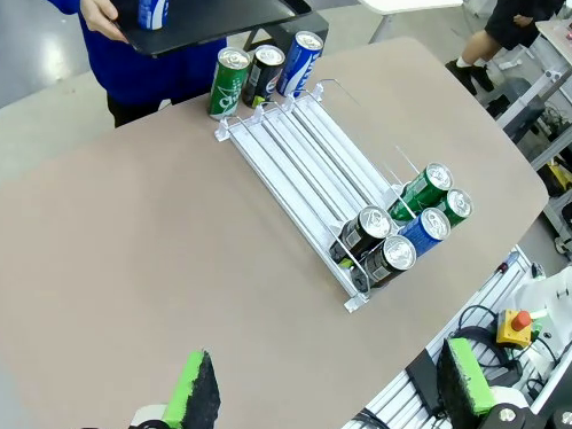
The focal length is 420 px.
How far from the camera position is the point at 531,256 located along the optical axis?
209.6cm

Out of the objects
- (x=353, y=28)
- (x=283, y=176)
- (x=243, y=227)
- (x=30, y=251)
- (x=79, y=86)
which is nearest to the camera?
(x=30, y=251)

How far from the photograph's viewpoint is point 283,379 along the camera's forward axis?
1.809 feet

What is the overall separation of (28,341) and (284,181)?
0.472 meters

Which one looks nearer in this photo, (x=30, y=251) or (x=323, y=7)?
(x=30, y=251)

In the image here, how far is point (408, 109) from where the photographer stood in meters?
0.903

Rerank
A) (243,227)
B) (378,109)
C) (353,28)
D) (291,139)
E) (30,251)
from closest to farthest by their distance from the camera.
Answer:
1. (30,251)
2. (243,227)
3. (291,139)
4. (378,109)
5. (353,28)

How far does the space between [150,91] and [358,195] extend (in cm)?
60.2

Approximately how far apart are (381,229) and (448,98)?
1.984 ft

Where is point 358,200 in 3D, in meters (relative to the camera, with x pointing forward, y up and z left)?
(0.727, 0.026, -0.128)

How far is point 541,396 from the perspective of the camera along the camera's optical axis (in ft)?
2.480

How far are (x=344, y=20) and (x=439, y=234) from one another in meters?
2.413

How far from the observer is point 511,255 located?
38.63 inches

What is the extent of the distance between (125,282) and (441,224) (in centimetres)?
46.1

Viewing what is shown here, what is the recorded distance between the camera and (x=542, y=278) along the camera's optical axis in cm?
90.6

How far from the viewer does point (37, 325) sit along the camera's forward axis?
0.483 m

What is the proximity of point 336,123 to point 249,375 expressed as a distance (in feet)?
1.662

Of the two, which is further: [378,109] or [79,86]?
[79,86]

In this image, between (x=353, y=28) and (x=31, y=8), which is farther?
(x=353, y=28)

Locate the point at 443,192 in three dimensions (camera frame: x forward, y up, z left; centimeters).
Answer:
(61.8, 3.7, -24.5)

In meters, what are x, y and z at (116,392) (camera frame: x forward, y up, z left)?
(0.478, -0.230, 0.224)

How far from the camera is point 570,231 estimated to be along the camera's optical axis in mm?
2104

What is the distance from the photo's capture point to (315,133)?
0.771 meters
